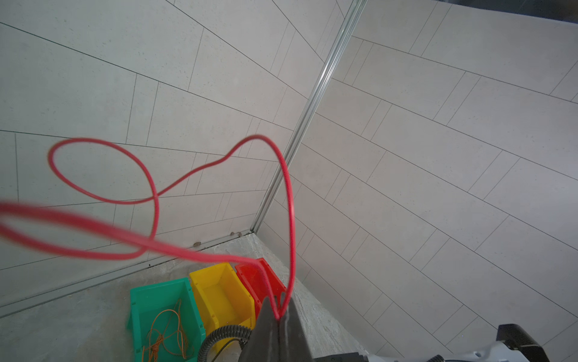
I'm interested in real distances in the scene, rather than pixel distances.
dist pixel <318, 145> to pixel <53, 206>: 0.71 m
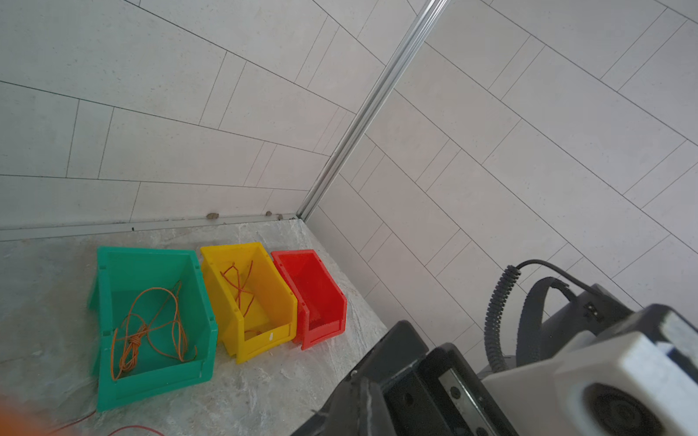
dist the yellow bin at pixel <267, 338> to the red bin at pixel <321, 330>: 0.11 m
